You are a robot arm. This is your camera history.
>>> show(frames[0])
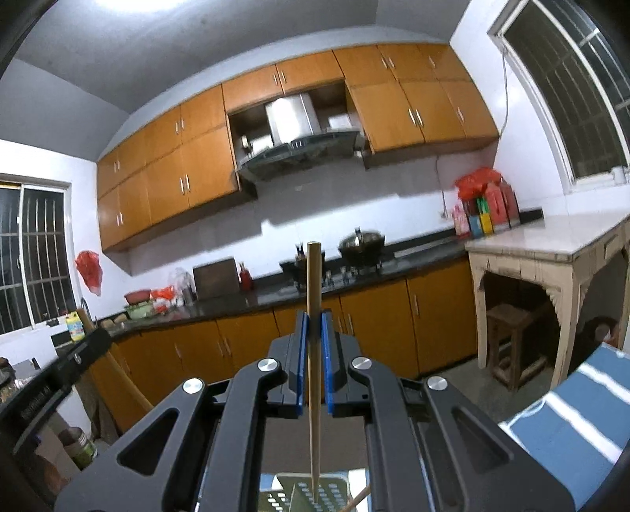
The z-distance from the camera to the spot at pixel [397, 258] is five feet.
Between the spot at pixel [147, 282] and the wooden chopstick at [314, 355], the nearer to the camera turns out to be the wooden chopstick at [314, 355].
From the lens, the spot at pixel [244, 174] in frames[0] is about five feet away.
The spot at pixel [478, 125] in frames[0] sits four feet from the camera.
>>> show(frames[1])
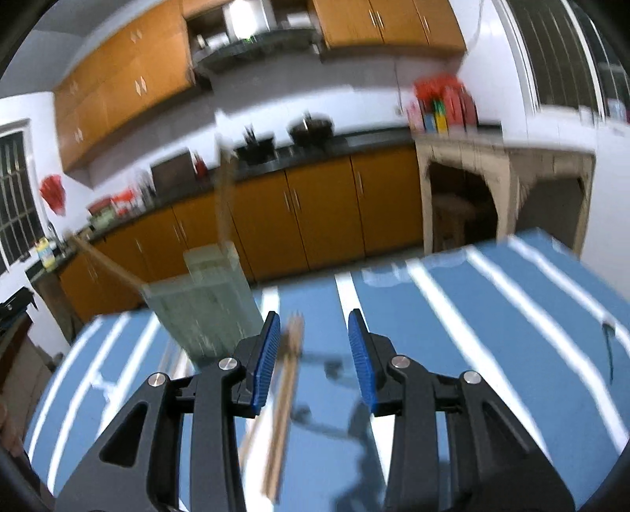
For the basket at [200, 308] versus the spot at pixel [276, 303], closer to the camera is the basket at [200, 308].
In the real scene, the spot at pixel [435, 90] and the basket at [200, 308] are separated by seven feet, point to point.
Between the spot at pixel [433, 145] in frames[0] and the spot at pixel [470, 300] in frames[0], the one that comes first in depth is the spot at pixel [470, 300] in frames[0].
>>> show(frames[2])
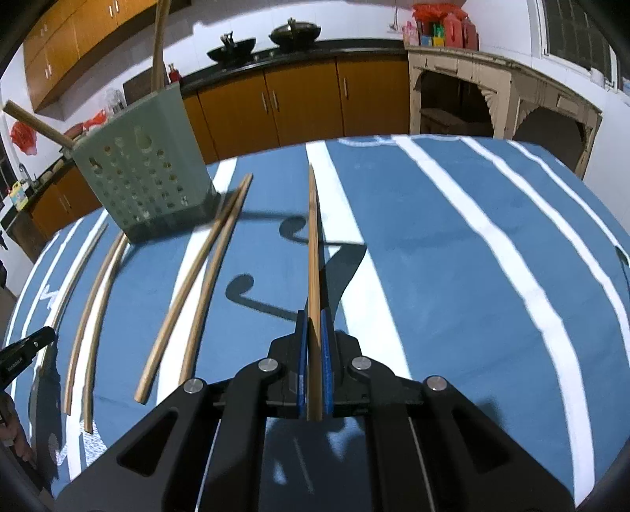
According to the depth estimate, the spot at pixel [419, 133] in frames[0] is five feet from the camera.
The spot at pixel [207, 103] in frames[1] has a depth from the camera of five feet.
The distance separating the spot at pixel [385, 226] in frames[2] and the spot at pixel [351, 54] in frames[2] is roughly four feet.
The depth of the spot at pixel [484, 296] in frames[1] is one foot.
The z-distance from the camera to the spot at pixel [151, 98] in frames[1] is four feet.
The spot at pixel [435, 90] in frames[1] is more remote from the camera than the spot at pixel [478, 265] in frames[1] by three feet.
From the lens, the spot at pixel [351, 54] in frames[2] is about three feet away.
